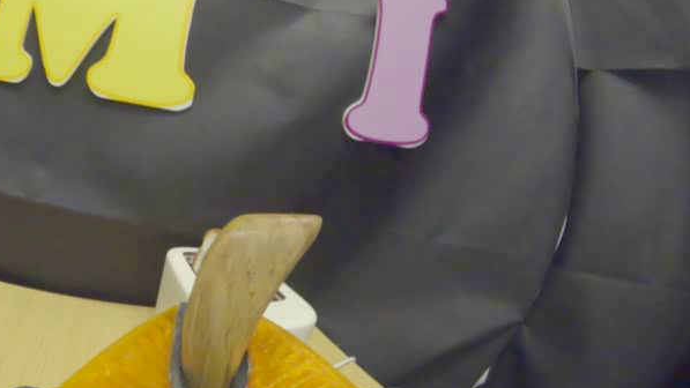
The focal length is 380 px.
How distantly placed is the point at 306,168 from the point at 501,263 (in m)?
0.424

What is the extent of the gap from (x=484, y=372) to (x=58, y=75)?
101.1 centimetres

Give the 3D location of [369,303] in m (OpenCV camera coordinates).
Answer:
(0.051, 0.200, 0.611)

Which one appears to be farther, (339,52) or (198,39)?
(339,52)

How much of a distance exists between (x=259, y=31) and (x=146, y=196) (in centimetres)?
29.3

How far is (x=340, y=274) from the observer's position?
0.591 m

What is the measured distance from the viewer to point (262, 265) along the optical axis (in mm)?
92

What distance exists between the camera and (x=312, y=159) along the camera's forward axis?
513mm

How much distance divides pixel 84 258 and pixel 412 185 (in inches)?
19.33

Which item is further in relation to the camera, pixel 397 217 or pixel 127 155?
pixel 397 217

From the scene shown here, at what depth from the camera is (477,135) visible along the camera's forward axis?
1.992ft

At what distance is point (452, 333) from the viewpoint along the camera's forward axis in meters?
0.655

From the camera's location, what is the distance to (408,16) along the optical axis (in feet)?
1.707

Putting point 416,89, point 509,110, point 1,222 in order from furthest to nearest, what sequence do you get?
1. point 509,110
2. point 416,89
3. point 1,222

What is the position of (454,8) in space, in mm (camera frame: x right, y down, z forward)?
(212, -330, 553)

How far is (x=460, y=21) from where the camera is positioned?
561mm

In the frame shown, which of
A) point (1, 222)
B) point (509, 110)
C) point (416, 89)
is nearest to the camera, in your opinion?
point (1, 222)

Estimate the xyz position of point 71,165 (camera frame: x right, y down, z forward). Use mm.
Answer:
(-340, -38, 388)

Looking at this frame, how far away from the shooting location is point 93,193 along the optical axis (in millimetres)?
405

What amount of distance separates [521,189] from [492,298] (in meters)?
0.226

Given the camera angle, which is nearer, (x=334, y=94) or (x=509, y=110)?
(x=334, y=94)

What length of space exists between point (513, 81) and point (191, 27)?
21.35 inches

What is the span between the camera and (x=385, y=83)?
0.523 m
